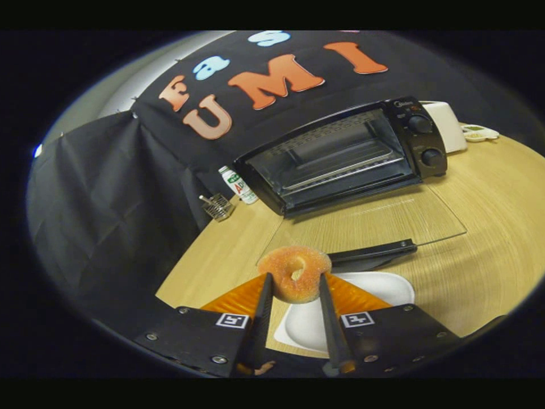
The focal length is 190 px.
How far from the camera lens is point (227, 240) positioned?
1.782 ft

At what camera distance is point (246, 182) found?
374mm

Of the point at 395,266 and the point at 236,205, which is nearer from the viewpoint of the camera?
the point at 395,266

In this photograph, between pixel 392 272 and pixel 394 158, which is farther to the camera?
pixel 394 158

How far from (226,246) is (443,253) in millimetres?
503

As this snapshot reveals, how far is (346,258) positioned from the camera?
192 mm

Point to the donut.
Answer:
[294,274]

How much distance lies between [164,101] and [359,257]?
1175 mm

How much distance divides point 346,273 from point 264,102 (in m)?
0.768

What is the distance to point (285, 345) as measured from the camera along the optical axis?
0.174 m

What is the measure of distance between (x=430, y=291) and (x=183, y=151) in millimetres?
1211

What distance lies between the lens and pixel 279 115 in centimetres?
70.2

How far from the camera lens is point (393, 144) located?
265mm

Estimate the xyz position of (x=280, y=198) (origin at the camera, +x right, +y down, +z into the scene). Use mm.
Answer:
(16, -15, 397)

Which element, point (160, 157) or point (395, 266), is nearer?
point (395, 266)

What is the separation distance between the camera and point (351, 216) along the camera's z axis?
1.002ft

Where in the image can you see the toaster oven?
(345,153)

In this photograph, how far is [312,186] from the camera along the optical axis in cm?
36.6

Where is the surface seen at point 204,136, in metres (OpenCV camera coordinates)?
(-0.368, -0.412, 0.876)
